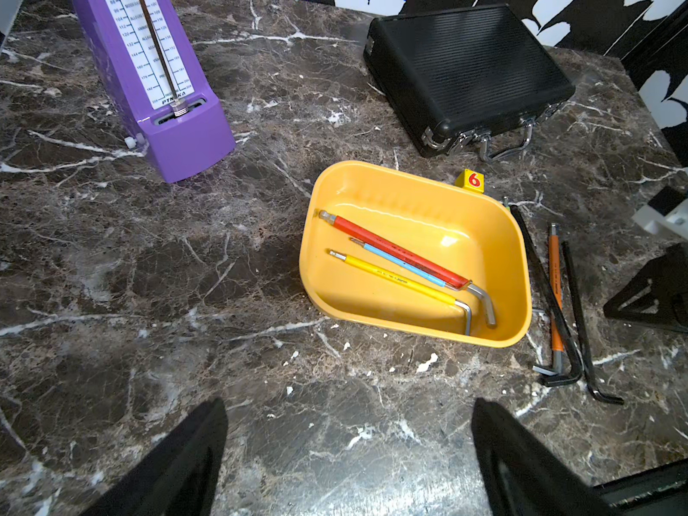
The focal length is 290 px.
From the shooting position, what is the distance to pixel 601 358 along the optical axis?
0.358 meters

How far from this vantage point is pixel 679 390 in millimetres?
363

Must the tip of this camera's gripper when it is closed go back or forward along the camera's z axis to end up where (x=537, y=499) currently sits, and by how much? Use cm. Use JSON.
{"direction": "back", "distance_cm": 3.1}

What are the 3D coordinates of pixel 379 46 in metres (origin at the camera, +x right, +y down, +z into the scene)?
(0.053, -0.291, 0.415)

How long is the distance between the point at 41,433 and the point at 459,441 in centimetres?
36.6

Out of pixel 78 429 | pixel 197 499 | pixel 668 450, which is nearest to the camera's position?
pixel 197 499

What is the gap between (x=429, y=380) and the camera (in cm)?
31.0

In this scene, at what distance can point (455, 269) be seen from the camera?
14.03 inches

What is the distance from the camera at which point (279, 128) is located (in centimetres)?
38.6

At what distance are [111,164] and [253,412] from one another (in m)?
0.294

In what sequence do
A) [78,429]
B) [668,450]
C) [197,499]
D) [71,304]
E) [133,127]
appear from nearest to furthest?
[197,499] → [78,429] → [71,304] → [133,127] → [668,450]

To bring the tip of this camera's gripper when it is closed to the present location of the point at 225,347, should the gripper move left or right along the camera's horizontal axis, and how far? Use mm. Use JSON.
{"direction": "left", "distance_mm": 118}

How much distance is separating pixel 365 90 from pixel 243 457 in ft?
1.512

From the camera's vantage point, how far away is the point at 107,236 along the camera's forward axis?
301mm

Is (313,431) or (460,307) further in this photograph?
(460,307)

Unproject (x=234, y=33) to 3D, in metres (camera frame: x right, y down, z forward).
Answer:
(-0.163, -0.313, 0.429)

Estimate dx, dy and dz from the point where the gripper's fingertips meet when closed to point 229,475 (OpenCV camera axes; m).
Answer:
(-0.100, 0.125, 0.157)

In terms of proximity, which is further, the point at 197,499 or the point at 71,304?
the point at 71,304

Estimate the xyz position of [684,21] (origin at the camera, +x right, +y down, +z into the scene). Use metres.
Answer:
(0.712, -0.463, 0.566)

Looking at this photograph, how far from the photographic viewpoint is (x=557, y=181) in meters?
0.455

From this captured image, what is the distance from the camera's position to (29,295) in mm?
272

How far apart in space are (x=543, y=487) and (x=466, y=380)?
0.924 feet

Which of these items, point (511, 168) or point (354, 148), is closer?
point (354, 148)

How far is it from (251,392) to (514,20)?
66.2cm

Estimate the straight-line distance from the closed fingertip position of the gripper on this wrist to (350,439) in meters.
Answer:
0.214

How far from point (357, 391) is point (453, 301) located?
14.5cm

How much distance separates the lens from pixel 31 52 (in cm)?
35.7
